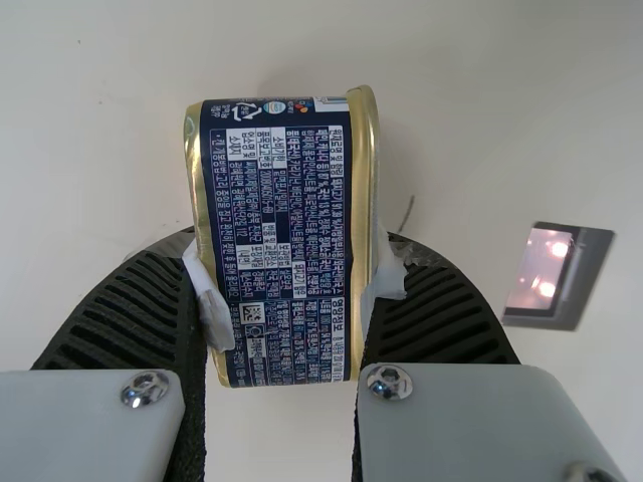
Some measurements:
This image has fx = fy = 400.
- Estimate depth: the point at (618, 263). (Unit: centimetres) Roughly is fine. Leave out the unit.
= 21
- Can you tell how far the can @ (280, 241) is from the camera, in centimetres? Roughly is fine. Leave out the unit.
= 10
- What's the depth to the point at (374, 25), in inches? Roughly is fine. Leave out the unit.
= 6
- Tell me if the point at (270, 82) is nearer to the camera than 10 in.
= Yes
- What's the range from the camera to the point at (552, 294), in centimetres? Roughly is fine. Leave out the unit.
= 21
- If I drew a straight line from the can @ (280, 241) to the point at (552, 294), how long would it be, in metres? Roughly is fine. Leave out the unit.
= 0.18
